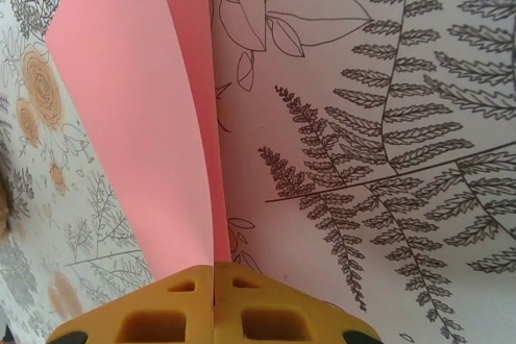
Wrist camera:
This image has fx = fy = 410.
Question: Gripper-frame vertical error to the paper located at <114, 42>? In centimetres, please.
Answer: up 3.8 centimetres

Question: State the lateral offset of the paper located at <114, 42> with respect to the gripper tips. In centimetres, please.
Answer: left 3.4 centimetres

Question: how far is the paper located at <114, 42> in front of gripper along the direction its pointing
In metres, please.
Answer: approximately 0.073 metres

